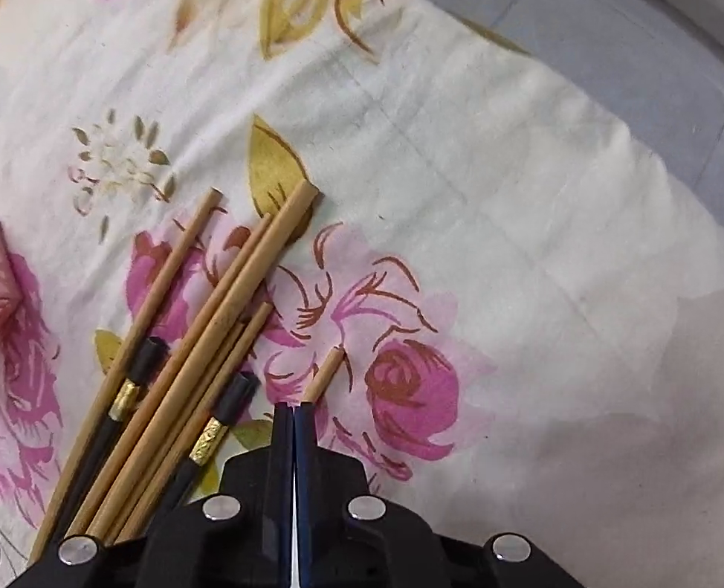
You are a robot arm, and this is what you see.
[INFO] camera-to-spot at pixel column 422, row 416 distance: 5.8 in
[INFO] greater camera distance (the spot at pixel column 449, row 474, the spot at pixel column 159, row 33): the spot at pixel column 159, row 33
[INFO] Distance (the spot at pixel column 449, row 474, the spot at pixel column 159, row 33): 9.4 in
